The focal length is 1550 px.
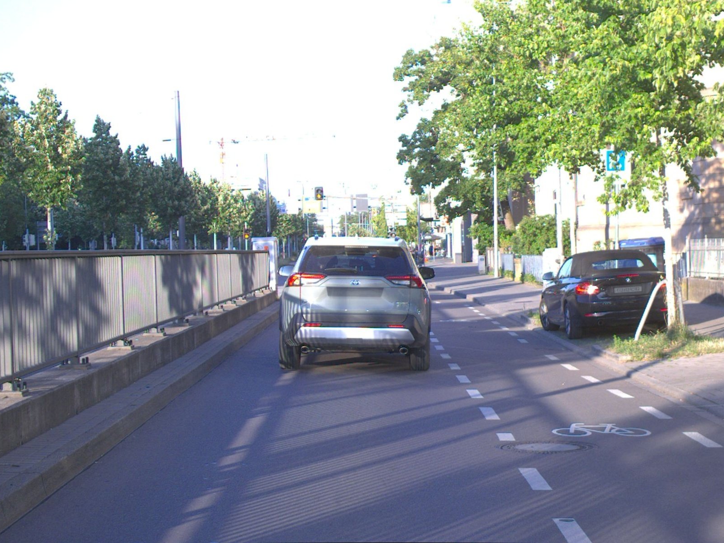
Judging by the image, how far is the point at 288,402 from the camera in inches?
588

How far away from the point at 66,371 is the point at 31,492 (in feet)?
15.0

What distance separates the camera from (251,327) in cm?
2558

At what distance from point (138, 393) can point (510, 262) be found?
5724 centimetres

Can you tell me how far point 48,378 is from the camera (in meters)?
12.6

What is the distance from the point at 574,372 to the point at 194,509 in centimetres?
1069

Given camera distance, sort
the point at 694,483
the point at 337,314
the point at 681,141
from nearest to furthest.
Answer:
the point at 694,483 < the point at 337,314 < the point at 681,141

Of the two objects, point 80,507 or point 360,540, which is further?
point 80,507

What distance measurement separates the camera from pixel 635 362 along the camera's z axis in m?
19.9

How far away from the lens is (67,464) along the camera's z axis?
9707mm

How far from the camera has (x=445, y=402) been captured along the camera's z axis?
15.1m

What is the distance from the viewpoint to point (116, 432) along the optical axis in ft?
37.4

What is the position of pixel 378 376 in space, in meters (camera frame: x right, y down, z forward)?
(0.19, 1.23, 18.21)

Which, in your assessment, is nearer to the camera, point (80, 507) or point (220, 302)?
point (80, 507)

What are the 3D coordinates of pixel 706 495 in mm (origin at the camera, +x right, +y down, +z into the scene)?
(2108, 1365, 9480)

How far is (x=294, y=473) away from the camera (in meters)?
10.4

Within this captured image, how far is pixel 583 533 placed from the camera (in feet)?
27.3

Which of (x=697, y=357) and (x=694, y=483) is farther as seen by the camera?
(x=697, y=357)

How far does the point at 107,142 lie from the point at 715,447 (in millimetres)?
47774

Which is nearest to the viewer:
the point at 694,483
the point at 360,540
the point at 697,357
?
the point at 360,540

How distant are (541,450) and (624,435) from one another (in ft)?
3.73

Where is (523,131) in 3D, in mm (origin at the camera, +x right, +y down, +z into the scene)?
(3208, -2769, 30822)

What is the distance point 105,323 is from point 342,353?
4492 millimetres
